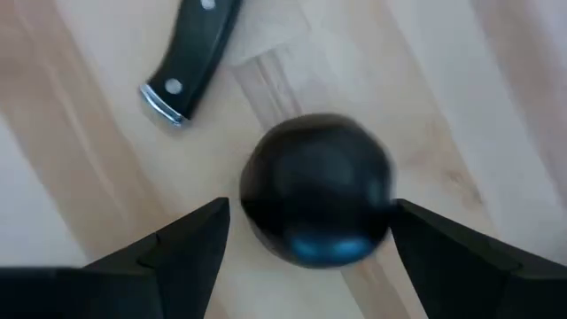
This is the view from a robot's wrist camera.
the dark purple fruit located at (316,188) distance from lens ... 8.7 cm
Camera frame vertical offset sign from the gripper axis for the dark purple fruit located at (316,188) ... up
